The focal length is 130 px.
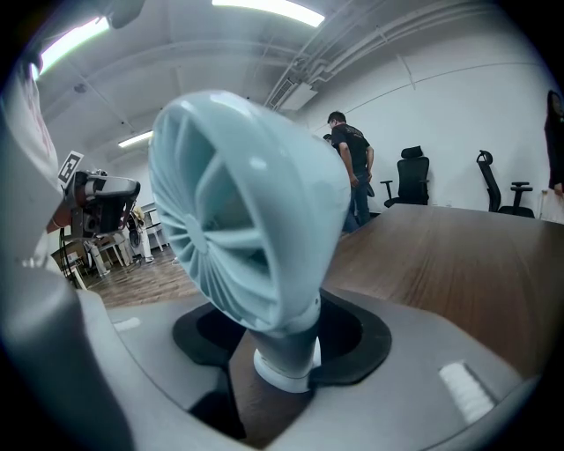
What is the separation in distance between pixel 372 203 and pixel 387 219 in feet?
8.12

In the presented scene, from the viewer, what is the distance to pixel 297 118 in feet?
11.04

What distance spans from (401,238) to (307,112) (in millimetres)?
3962

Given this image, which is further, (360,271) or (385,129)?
(385,129)

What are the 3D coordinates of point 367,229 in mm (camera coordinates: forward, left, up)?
(349, -248, -30)

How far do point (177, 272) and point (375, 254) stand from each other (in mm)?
2598

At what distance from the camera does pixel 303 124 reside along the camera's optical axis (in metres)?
3.26

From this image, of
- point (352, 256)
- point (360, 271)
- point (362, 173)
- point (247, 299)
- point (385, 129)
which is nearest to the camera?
point (247, 299)

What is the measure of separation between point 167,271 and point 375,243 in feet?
9.50

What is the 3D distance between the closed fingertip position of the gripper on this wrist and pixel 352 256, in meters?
0.22

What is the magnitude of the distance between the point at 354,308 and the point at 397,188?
263.9cm

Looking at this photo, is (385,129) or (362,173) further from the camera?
(385,129)

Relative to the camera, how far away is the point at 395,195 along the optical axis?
186.6 centimetres

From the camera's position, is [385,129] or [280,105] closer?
[385,129]

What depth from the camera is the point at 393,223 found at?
0.33m

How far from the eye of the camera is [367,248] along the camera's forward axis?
0.27 metres

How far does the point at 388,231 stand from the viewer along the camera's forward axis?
30.2cm

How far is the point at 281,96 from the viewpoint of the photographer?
232.5 cm

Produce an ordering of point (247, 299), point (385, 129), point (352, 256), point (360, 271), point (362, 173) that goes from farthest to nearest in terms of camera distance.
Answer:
point (385, 129)
point (362, 173)
point (352, 256)
point (360, 271)
point (247, 299)

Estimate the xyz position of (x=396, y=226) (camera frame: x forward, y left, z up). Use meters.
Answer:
(0.308, -0.322, -0.022)

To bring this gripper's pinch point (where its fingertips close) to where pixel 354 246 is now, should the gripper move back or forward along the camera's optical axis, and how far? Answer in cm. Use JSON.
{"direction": "forward", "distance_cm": 18.6}

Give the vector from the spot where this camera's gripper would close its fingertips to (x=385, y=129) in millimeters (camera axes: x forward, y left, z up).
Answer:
(1507, -1719, 1549)

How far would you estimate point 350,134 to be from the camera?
3.800 ft

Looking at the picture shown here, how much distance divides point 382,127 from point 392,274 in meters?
2.67

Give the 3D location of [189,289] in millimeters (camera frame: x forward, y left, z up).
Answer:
(1359, 1177, -889)

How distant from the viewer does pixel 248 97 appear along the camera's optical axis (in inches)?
104.06

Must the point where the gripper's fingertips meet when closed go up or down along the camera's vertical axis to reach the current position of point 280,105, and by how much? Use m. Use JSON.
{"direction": "up", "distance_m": 2.831}
